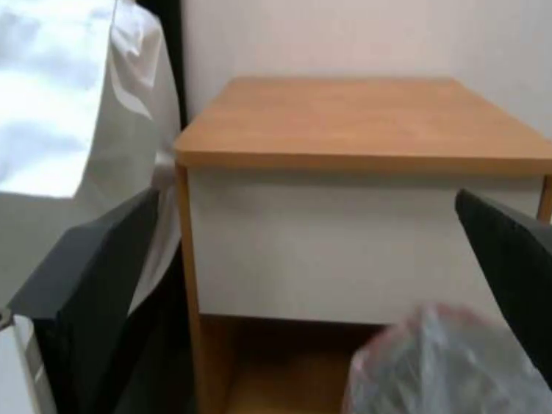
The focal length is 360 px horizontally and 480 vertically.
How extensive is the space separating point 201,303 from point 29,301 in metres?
0.37

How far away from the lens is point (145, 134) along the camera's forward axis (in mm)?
224

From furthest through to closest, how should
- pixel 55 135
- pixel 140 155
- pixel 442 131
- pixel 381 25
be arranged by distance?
pixel 381 25, pixel 442 131, pixel 140 155, pixel 55 135

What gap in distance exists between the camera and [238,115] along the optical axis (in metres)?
0.46

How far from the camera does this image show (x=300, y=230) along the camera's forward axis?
1.278 feet

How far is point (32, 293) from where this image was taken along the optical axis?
7.8 centimetres

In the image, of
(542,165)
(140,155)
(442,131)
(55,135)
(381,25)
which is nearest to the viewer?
(55,135)

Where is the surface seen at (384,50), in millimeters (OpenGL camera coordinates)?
(193, 211, -636)

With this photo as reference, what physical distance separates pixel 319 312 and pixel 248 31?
41.6cm

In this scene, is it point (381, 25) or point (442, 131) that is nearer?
point (442, 131)

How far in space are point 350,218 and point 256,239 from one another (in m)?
0.10

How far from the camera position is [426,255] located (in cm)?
38.4

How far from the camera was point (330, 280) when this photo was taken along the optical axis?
0.41 m

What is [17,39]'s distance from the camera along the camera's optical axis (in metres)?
0.11

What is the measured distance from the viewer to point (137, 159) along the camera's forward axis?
240 millimetres

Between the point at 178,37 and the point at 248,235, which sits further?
the point at 178,37

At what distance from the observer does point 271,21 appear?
64.1 cm

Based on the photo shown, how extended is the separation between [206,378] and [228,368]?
5.21 inches

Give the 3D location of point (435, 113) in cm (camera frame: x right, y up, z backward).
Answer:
(19.6, 8.7, -44.0)

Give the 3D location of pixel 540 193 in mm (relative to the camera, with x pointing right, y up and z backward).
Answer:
(259, 10, -350)

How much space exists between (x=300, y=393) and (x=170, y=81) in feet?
1.50

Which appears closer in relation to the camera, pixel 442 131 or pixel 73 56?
pixel 73 56

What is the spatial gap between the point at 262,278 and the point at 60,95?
0.32 m
